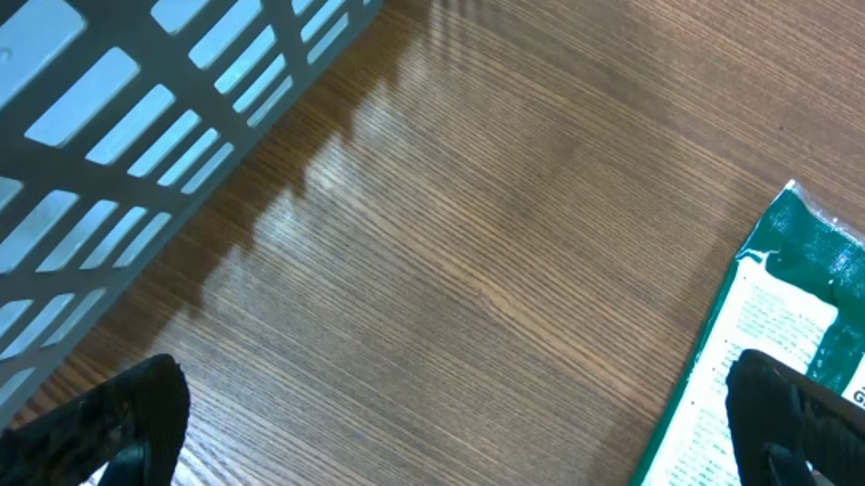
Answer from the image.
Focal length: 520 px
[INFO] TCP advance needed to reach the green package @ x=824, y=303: 13.7cm
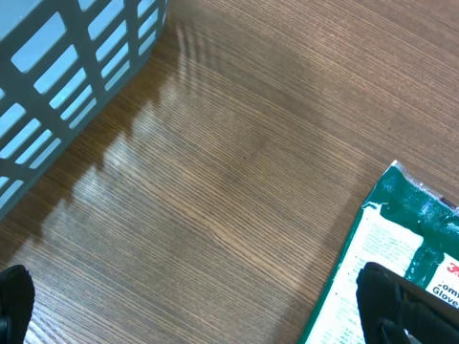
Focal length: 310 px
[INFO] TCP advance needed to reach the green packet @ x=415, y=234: 13.8cm
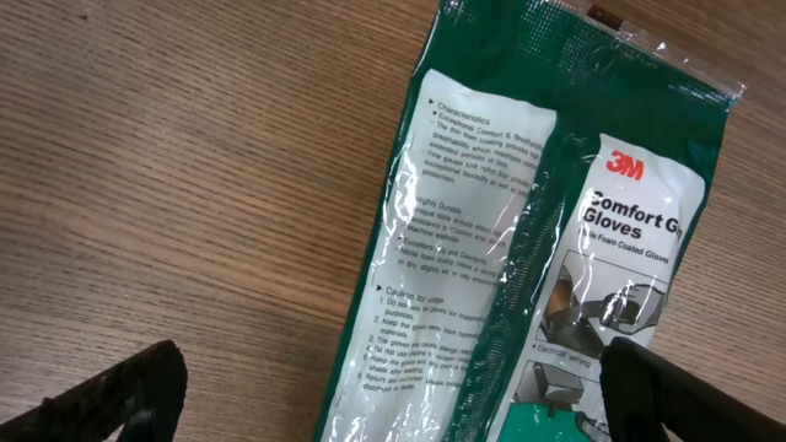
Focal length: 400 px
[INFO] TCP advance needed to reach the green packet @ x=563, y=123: 8.2cm
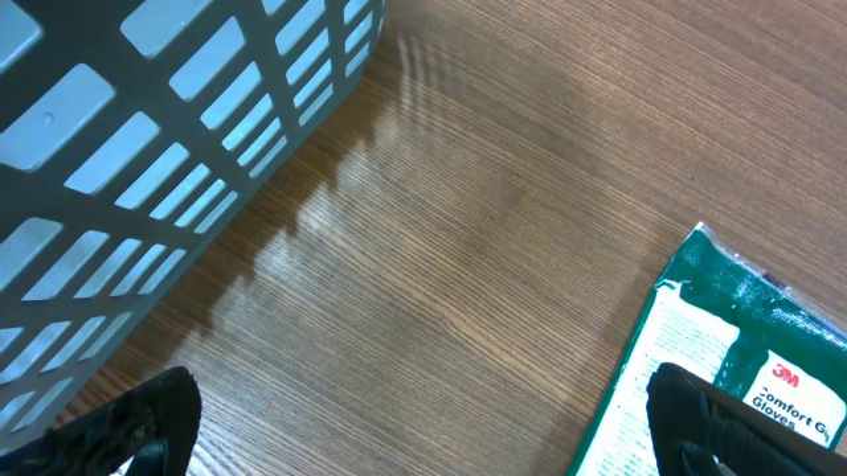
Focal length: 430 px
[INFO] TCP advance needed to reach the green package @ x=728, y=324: 13.7cm
